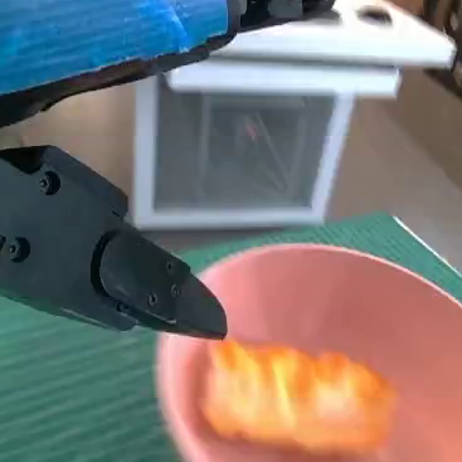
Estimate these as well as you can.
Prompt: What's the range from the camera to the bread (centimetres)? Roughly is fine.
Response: 26 centimetres

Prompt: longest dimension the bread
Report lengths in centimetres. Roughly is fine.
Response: 10 centimetres

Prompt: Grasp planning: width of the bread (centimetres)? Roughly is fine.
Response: 5 centimetres

